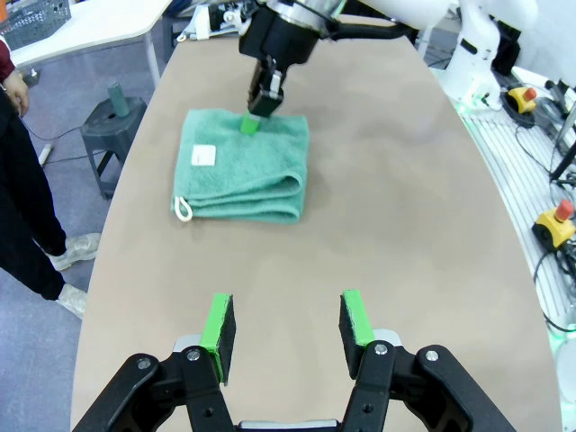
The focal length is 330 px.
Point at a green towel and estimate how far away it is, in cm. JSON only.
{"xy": [255, 177], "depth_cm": 41.4}
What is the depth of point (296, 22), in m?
0.321
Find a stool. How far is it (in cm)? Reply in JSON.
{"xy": [109, 132], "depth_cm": 117.5}
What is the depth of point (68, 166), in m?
1.637
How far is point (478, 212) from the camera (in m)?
0.432
